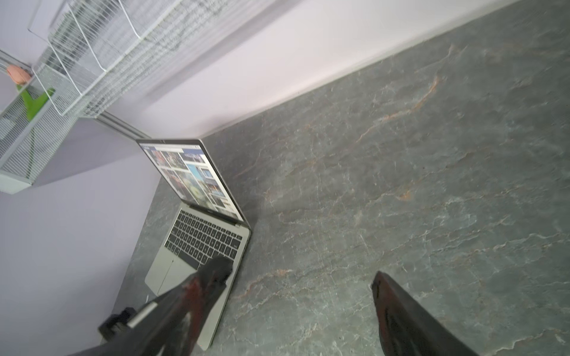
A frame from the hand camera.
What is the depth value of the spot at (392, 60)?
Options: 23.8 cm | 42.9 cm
42.9 cm
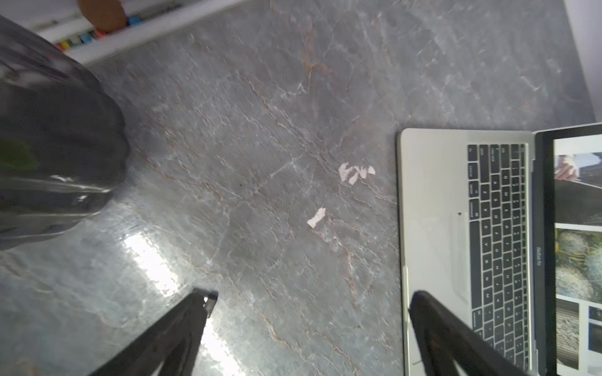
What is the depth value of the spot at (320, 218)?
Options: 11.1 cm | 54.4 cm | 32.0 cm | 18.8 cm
18.8 cm
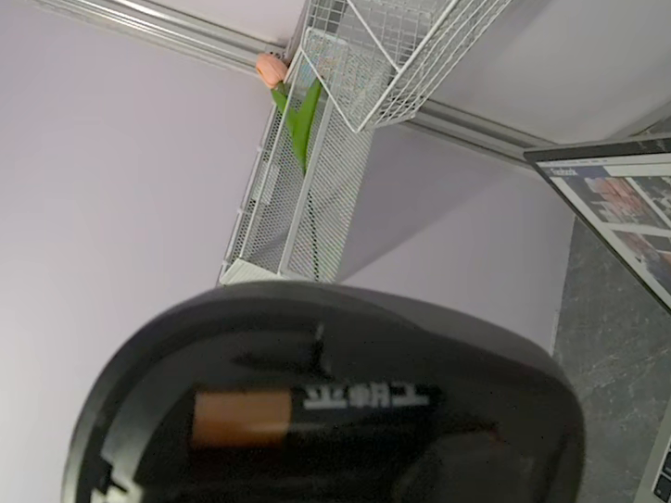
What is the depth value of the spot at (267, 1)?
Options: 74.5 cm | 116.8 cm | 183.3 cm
74.5 cm
